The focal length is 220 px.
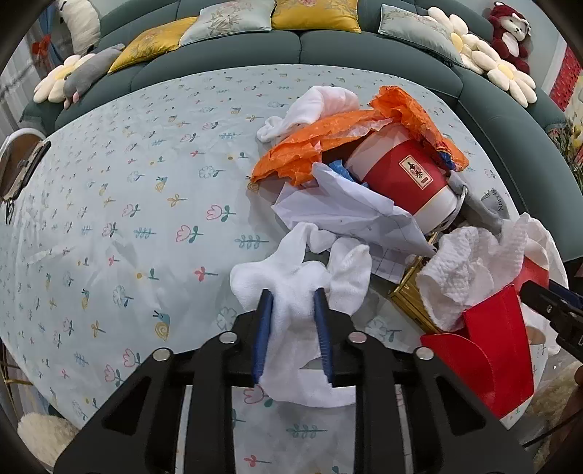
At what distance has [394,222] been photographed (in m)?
0.119

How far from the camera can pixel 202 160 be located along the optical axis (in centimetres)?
20.3

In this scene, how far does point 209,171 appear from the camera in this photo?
7.66 inches

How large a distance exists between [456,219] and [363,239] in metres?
0.092

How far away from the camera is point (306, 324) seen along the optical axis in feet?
0.368

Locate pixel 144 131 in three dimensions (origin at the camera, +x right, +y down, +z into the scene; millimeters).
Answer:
(-208, -148, 241)

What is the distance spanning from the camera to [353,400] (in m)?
0.104

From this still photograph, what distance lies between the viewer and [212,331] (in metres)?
0.129

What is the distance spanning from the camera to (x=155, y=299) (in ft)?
0.448

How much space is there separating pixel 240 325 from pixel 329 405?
77 millimetres

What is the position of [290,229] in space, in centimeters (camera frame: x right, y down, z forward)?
(-0.1, -0.5, 15.3)

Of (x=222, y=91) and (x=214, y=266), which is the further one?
(x=222, y=91)

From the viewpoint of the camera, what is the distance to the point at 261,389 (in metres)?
0.113

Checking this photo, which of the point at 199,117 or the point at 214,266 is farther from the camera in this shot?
the point at 199,117

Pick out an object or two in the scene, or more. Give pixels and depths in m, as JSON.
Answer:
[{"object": "white sock", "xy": [299, 281], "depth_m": 0.124}, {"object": "desk", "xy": [128, 204], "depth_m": 0.178}]

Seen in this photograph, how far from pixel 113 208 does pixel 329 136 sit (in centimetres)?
21.7

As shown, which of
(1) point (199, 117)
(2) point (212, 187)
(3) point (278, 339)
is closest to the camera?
(3) point (278, 339)

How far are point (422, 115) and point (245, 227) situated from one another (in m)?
0.159
